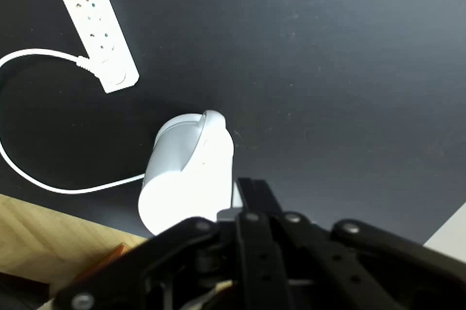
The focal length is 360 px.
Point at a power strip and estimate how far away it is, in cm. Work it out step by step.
Pixel: (103, 51)
Endpoints: (81, 42), (119, 25)
Span in the image = sqrt((119 - 81)**2 + (42 - 25)**2) = 42 px
True span ~ 6.0 cm
Distance from the camera = focal length * true span / span in the image = 360 * 6.0 / 42 = 51.4 cm
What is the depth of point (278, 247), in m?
0.10
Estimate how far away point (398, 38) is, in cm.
49.9
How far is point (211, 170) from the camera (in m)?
0.44
